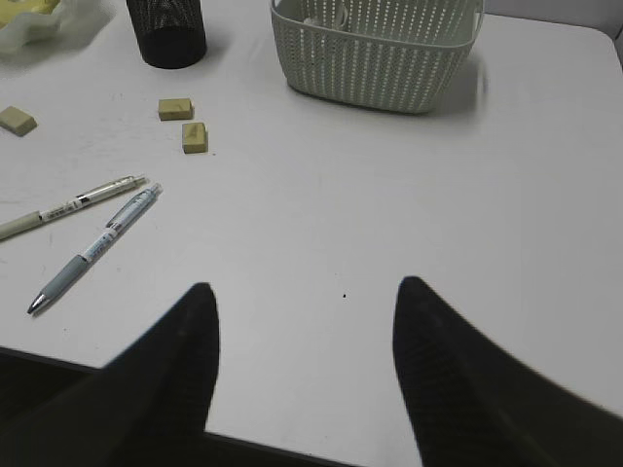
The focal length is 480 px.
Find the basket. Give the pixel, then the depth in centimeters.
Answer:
(374, 58), 45.4 centimeters

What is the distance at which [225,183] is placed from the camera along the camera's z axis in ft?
1.455

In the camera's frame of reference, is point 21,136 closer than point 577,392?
No

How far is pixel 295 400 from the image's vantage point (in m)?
0.326

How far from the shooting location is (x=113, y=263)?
0.389 m

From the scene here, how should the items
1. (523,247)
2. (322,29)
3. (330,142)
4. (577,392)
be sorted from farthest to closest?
(330,142) > (322,29) > (523,247) > (577,392)

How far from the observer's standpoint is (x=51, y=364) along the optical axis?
13.51 inches

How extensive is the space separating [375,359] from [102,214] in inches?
10.28

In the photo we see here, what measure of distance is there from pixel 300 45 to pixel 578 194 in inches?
11.72

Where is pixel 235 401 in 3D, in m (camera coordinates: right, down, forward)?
(-0.053, 0.126, 0.325)

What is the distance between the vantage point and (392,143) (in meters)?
0.482

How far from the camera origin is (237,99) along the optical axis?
1.703 feet

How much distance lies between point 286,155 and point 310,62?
98mm

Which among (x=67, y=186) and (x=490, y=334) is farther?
(x=67, y=186)

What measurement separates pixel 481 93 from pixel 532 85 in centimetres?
6.4

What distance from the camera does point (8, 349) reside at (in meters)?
0.345

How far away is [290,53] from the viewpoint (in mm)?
482

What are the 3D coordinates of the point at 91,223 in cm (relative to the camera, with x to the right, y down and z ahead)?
(-19.0, 0.7, 41.3)
